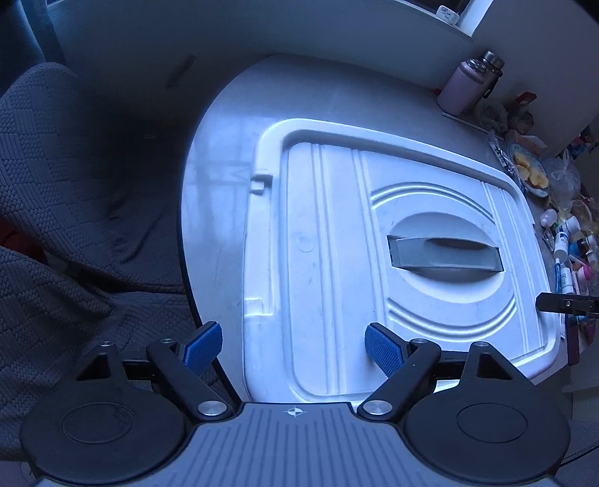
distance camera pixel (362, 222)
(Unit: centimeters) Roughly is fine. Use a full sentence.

Pixel (362, 222) is at a depth of 19cm.

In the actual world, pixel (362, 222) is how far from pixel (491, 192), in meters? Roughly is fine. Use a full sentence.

The straight-line distance between pixel (362, 222) and pixel (491, 192) is 0.18m.

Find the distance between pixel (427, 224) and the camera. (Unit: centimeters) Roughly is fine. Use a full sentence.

Relative to the camera, pixel (427, 224) sits at a depth of 21cm.

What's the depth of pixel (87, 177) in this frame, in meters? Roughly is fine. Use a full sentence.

Along the camera's viewing axis, pixel (87, 177) is 0.52m out.

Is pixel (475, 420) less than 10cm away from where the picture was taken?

yes

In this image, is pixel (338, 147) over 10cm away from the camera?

yes

